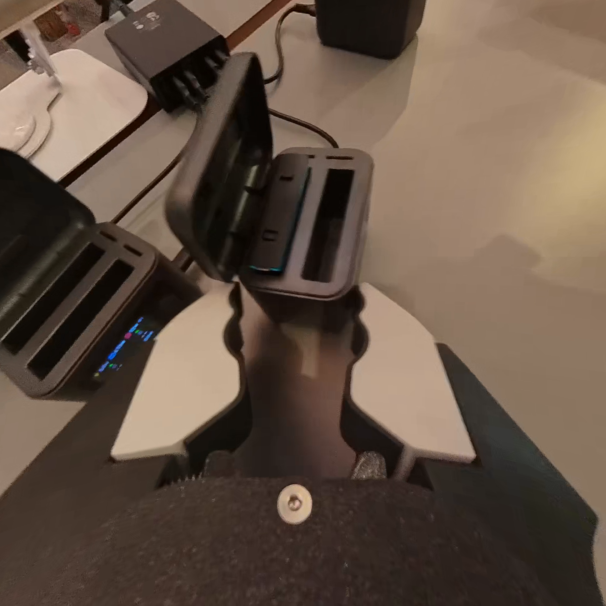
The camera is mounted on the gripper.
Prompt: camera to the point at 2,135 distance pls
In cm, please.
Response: around 24.2 centimetres

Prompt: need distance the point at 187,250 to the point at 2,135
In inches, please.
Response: around 11.5 inches

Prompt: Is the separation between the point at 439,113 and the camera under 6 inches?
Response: no

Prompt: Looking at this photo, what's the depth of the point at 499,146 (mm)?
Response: around 181 millimetres

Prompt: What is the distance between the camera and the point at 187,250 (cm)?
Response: around 9.2 centimetres

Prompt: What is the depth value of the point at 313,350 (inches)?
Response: around 5.9 inches

